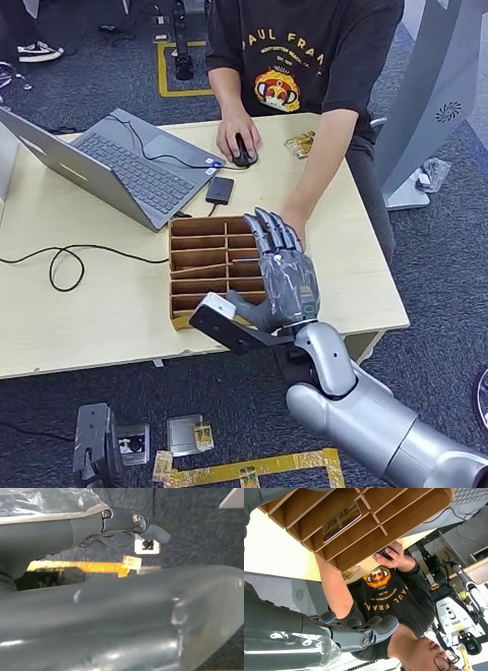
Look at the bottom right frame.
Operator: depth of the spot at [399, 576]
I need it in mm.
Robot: 743 mm.
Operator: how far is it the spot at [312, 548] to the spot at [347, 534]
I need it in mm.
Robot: 51 mm.
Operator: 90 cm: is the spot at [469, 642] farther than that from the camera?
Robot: Yes.
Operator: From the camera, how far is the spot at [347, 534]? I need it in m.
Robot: 0.223 m.
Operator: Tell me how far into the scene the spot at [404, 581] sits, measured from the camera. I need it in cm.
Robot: 75.0 cm.
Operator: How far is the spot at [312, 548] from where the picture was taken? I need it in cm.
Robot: 21.4 cm.
